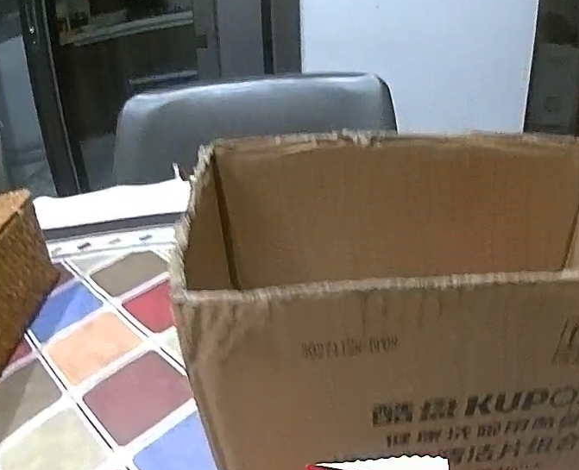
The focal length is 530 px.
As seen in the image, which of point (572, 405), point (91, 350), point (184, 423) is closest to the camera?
point (572, 405)

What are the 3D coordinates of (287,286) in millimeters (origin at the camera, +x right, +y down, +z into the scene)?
(-1, 32, 331)

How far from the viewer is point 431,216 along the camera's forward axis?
1.018ft

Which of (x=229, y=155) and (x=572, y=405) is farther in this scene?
(x=229, y=155)

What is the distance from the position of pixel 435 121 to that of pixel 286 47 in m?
0.432

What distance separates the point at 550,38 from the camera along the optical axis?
10.150ft

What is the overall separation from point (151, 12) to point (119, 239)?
3.225 meters

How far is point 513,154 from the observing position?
29.0 centimetres

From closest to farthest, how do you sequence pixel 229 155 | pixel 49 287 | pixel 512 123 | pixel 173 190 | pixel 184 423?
pixel 229 155
pixel 184 423
pixel 49 287
pixel 173 190
pixel 512 123

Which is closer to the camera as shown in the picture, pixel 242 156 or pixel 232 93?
pixel 242 156

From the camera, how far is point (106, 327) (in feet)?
1.352

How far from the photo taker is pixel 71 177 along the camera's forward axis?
1.591 metres

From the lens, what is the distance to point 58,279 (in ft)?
1.618

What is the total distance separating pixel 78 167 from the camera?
1622mm

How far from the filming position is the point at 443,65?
1293 mm

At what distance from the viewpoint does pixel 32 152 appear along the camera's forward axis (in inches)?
62.10

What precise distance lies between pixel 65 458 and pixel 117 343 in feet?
0.361

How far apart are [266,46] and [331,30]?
0.626ft

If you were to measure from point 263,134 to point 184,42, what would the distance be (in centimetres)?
277.2

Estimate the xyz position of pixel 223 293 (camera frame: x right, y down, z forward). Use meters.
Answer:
(-0.021, 0.018, 0.164)

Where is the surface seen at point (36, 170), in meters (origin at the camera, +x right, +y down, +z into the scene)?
(-0.823, -0.258, 1.606)
